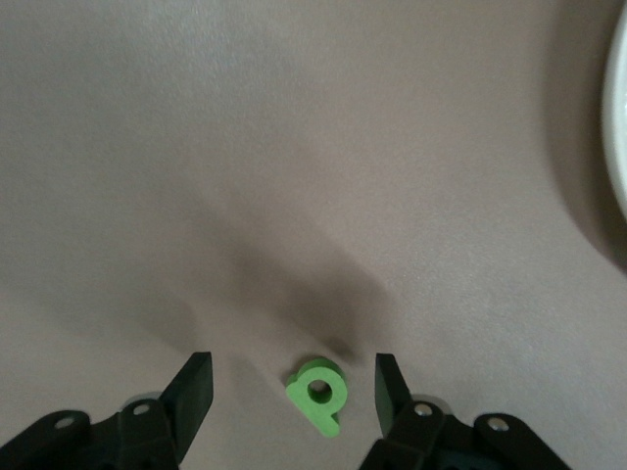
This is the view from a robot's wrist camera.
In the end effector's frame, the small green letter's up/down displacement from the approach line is 1 cm down.
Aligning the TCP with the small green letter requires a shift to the right.
